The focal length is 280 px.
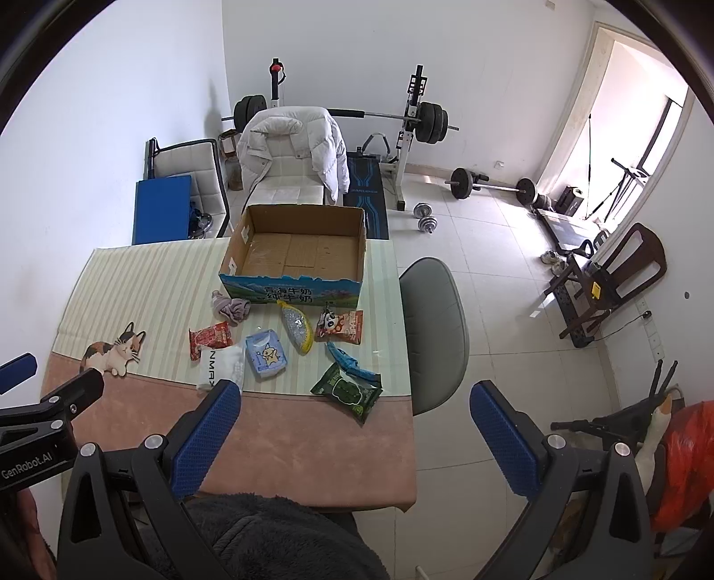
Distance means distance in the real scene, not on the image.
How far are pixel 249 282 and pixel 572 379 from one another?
1.872 meters

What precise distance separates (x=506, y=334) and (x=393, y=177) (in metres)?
1.450

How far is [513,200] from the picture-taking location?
2.267 metres

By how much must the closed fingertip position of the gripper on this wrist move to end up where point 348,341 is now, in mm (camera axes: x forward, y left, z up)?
(473, 13, -51)

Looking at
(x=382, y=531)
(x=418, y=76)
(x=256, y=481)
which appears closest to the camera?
(x=256, y=481)

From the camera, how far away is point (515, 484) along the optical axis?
0.064 meters

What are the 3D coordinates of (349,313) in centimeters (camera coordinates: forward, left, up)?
(62.6, 0.9, -2.7)

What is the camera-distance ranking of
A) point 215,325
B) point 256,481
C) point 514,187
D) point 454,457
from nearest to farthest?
point 256,481
point 215,325
point 454,457
point 514,187

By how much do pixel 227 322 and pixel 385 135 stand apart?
1936 millimetres

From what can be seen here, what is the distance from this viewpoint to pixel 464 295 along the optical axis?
1570mm

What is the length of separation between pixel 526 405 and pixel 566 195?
2339 millimetres

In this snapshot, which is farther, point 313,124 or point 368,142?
point 368,142

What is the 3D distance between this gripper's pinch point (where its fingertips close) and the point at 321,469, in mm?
435

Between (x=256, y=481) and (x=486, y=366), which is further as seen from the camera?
(x=486, y=366)

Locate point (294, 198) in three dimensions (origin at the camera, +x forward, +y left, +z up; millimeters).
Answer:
(1305, 299, 522)

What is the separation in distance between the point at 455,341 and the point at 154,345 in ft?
2.306

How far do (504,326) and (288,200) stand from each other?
1409 millimetres

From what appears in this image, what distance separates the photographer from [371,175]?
6.019ft

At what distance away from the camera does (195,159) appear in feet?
3.070

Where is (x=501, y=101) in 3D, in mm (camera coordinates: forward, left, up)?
(1550, -1201, 1622)

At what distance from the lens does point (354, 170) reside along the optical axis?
6.046ft

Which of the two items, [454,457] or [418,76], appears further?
[418,76]

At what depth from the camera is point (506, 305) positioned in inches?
61.54

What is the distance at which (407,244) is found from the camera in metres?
1.751

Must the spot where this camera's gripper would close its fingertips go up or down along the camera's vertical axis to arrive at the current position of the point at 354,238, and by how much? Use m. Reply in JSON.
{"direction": "up", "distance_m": 0.207}

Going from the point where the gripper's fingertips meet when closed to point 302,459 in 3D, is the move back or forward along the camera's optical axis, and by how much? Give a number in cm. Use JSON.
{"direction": "forward", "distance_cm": 33.1}

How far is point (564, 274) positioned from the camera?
56.34 inches
